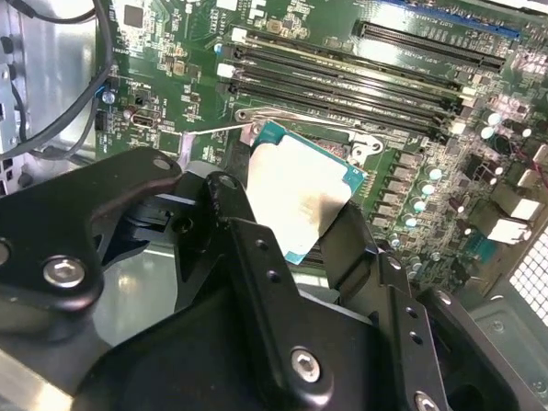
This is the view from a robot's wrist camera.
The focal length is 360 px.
The cpu located at (301,192) is less than 90 mm from camera, true? No
Can you tell how far the spot at pixel (268,147) is from the camera in mm? Approx. 134 mm
Give an estimate of the distance between the spot at pixel (268,147) and the cpu located at (301,192). Measure in mm. Approx. 22 mm
